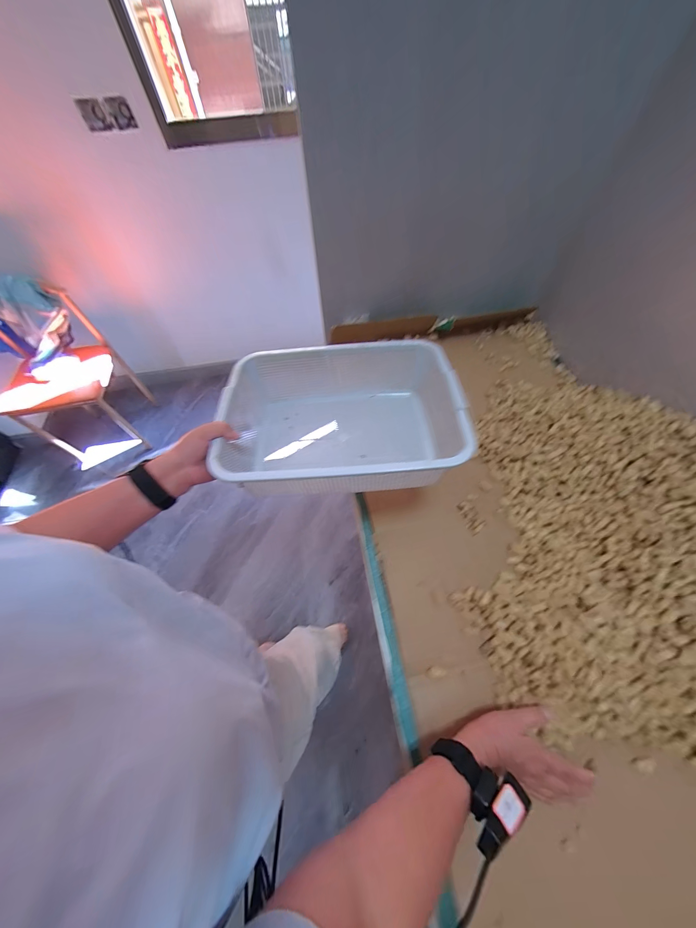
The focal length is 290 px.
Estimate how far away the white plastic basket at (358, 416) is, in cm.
46.6
